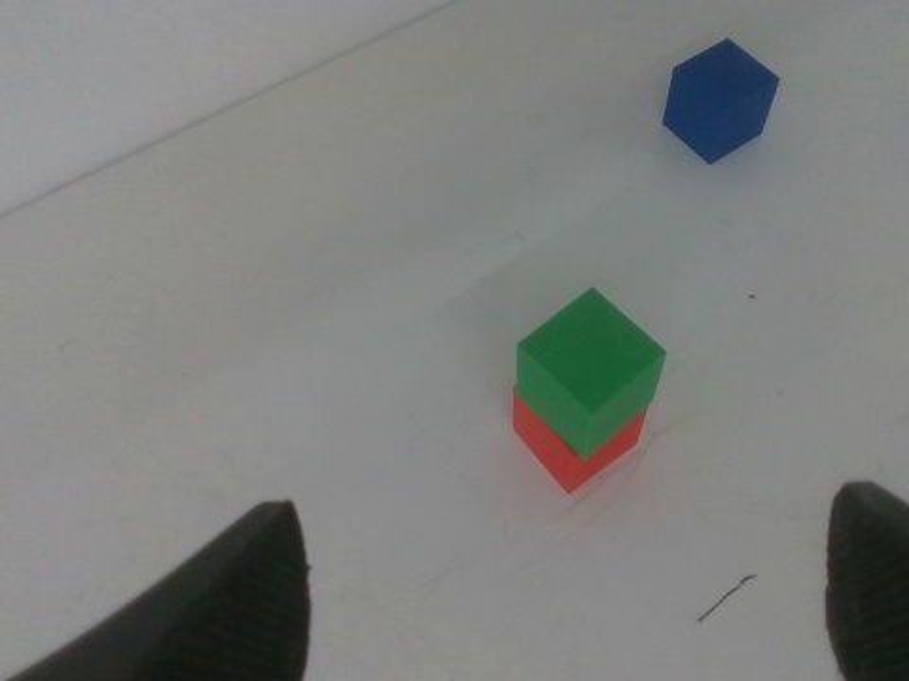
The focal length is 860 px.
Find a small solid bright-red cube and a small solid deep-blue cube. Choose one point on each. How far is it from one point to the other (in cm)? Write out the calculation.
Small solid bright-red cube: pixel (572, 470), depth: about 44.2 cm
Small solid deep-blue cube: pixel (724, 86), depth: about 57.8 cm
Difference across the image: about 26.1 cm
Depth difference = 57.8 - 44.2 = 13.6 cm
Straight-line distance = sqrt(difference across the image^2 + depth difference^2) = sqrt(26.1^2 + 13.6^2) = 29.4 cm
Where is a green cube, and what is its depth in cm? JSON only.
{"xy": [589, 358], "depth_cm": 38.6}
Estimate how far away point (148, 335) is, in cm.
53.3
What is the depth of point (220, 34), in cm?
55.5
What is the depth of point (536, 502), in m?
0.472
